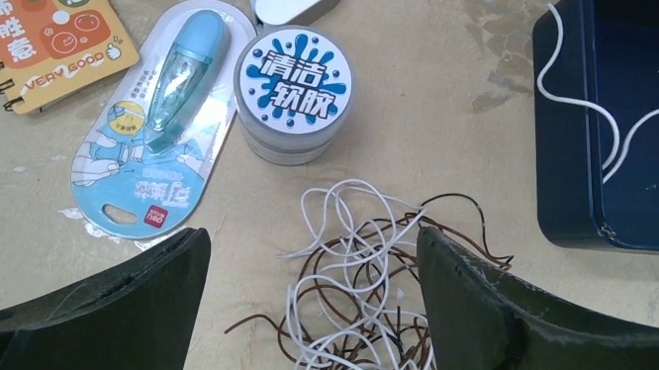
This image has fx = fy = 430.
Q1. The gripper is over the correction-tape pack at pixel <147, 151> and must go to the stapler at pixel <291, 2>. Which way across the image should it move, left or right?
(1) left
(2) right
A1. 2

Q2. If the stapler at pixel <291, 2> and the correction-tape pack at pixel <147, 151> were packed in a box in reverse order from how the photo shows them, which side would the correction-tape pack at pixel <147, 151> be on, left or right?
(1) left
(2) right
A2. 2

